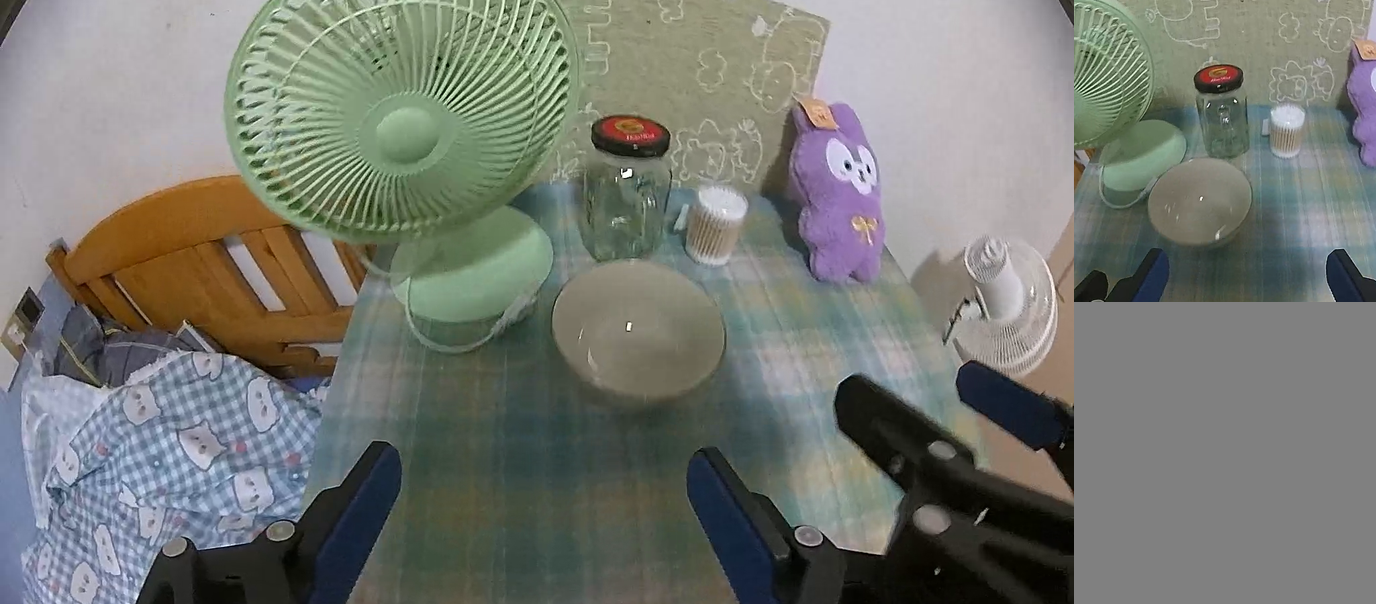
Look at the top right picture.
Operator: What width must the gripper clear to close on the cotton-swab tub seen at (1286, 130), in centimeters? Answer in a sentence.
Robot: The real-world width of the cotton-swab tub seen at (1286, 130) is close to 4.8 cm.
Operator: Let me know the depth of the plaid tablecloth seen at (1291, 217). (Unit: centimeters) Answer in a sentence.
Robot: Along the camera's viewing axis, the plaid tablecloth seen at (1291, 217) is 36.1 cm out.
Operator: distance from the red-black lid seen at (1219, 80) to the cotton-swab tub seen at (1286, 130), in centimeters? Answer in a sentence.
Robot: The estimated distance from the cotton-swab tub seen at (1286, 130) to the red-black lid seen at (1219, 80) is 12.6 cm.
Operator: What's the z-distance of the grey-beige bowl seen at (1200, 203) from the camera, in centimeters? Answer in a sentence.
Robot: The camera sees the grey-beige bowl seen at (1200, 203) at a depth of 35.0 cm.
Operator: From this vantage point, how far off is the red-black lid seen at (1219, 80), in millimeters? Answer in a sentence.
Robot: The distance between the lens and the red-black lid seen at (1219, 80) is 341 mm.
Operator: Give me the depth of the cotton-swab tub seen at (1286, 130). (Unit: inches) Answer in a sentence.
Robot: The cotton-swab tub seen at (1286, 130) lies at roughly 15.3 in from the camera.
